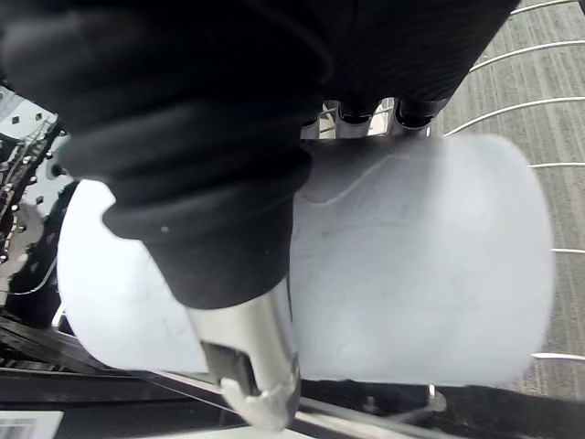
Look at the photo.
The real-world distance between the surface at column 174, row 106 and the cup at column 411, row 265 is approximately 7.6 centimeters.
Of the surface at column 369, row 270 and the surface at column 569, row 194, the camera is farther from the surface at column 569, row 194.
The photo places the cup at column 411, row 265 at a depth of 8.4 centimeters.
Looking through the camera, the surface at column 168, row 295 is about 9.2 centimeters away.
